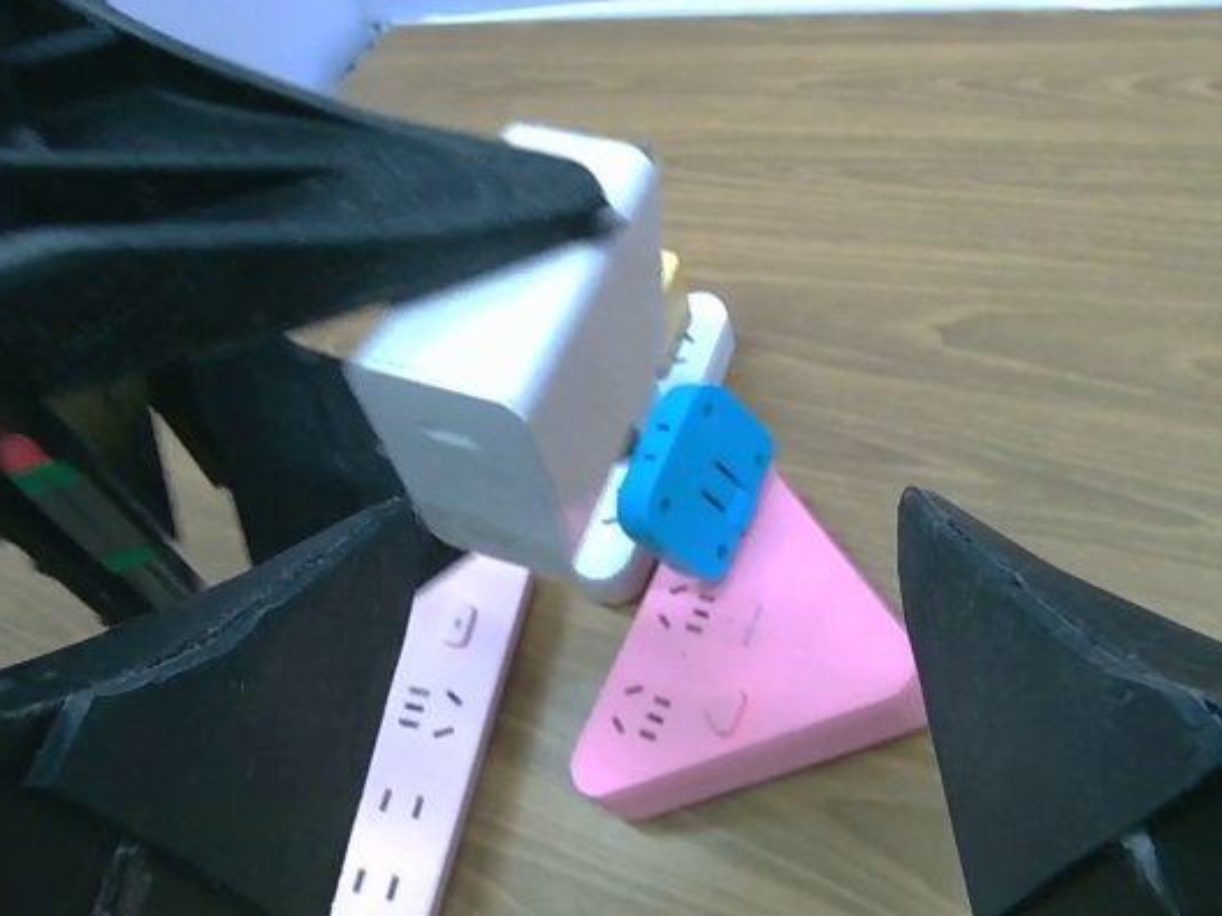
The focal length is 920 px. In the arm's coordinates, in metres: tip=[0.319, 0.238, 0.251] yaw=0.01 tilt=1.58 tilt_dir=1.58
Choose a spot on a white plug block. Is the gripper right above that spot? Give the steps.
White plug block: pixel (504, 388)
Where the gripper would land: (893, 855)
Offset right in the image ≈ -0.008 m
Offset up in the image ≈ 0.002 m
Image right, in the arm's axes = (cos(yaw), sin(yaw)) = (cos(0.01), sin(0.01)) = (1.000, 0.010)
Image up, in the arm's axes = (-sin(yaw), cos(yaw)) = (-0.010, 1.000)
Move = offset right × image right + offset up × image up = -0.008 × (1.000, 0.010) + 0.002 × (-0.010, 1.000) = (-0.008, 0.002) m
Target = tip + move = (0.319, 0.238) + (-0.008, 0.002) = (0.311, 0.240) m
Distance to move = √((-0.008)² + 0.002²) = 0.008 m
Lined up (within 0.02 m)? 0.008 < 0.02, so yes
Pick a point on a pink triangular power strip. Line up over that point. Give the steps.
Pink triangular power strip: pixel (752, 678)
Where the gripper would land: (893, 855)
Offset right in the image ≈ -0.034 m
Offset up in the image ≈ 0.052 m
Image right, in the arm's axes = (cos(yaw), sin(yaw)) = (cos(0.01), sin(0.01)) = (1.000, 0.010)
Image up, in the arm's axes = (-sin(yaw), cos(yaw)) = (-0.010, 1.000)
Move = offset right × image right + offset up × image up = -0.034 × (1.000, 0.010) + 0.052 × (-0.010, 1.000) = (-0.035, 0.052) m
Target = tip + move = (0.319, 0.238) + (-0.035, 0.052) = (0.284, 0.290) m
Distance to move = √((-0.035)² + 0.052²) = 0.063 m
Lined up to begin with (within 0.02 m)? 0.063 ≥ 0.02, so no
